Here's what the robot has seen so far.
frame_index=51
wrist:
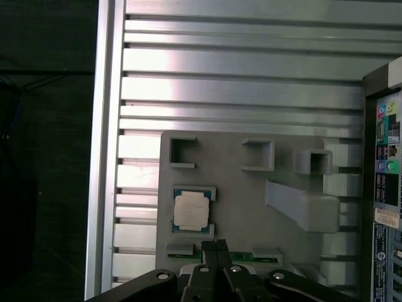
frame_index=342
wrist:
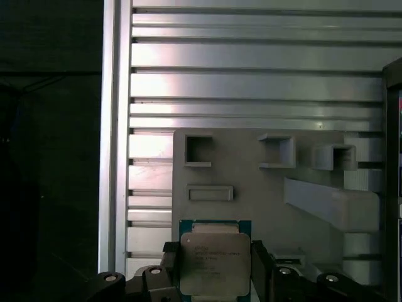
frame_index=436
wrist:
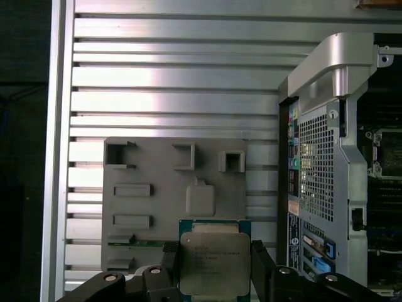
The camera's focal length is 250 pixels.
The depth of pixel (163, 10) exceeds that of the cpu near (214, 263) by 0.251 m.
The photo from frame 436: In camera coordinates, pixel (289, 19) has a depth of 0.399 m.
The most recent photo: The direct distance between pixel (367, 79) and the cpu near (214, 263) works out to 0.210 m.
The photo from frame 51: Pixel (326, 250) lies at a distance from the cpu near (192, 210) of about 0.192 m.
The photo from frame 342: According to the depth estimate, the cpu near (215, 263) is 0.150 m from the camera.
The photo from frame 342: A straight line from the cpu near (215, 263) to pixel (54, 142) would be 1.253 m long.
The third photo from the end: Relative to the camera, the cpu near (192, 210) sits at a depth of 0.314 m.
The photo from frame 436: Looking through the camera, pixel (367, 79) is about 0.224 m away.
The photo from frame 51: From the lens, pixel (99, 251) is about 0.336 m away.
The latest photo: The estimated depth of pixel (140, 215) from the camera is 0.374 m.
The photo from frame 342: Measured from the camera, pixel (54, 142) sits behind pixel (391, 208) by 0.876 m.
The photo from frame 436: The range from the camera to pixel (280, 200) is 0.370 m.
